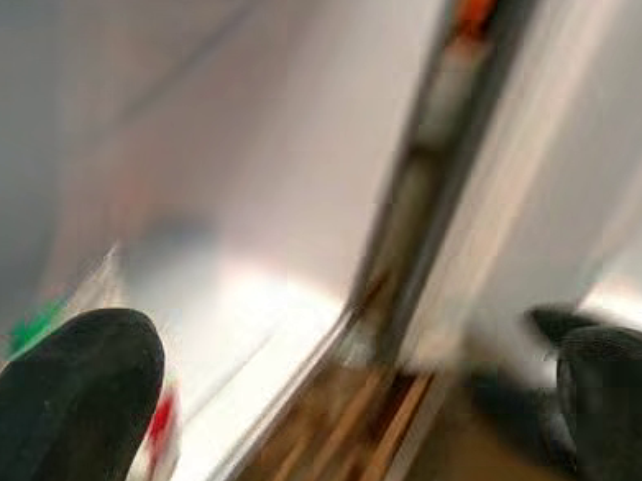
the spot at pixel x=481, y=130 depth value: 37 cm
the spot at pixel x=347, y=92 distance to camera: 38 cm
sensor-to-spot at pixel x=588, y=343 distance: 10 cm
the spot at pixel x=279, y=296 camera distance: 45 cm
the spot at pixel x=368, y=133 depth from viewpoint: 38 cm
